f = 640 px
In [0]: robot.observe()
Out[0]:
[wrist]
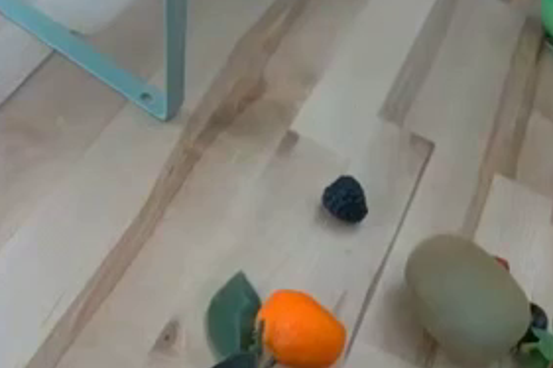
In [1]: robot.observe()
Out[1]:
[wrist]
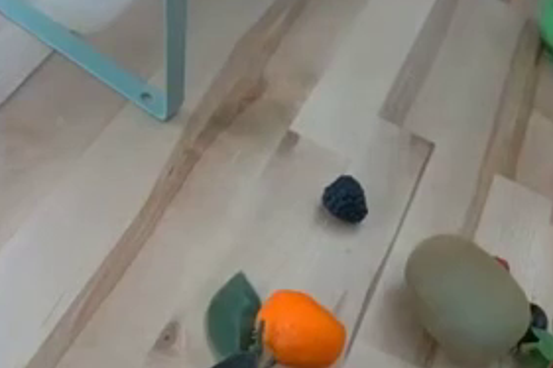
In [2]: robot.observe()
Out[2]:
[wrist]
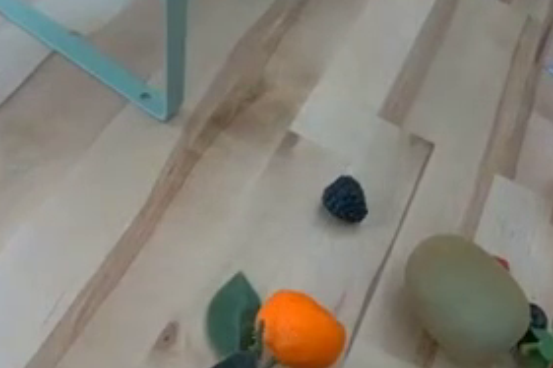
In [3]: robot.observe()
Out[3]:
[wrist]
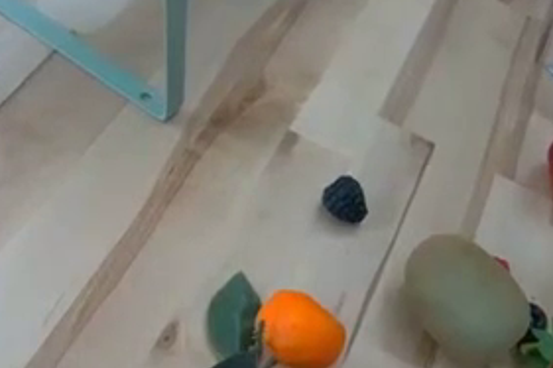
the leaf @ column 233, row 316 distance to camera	0.316 metres
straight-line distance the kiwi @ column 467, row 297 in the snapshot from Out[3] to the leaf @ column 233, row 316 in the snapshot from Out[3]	0.117 metres
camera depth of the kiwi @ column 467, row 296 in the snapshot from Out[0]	0.319 metres
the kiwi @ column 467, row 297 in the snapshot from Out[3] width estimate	0.073 metres
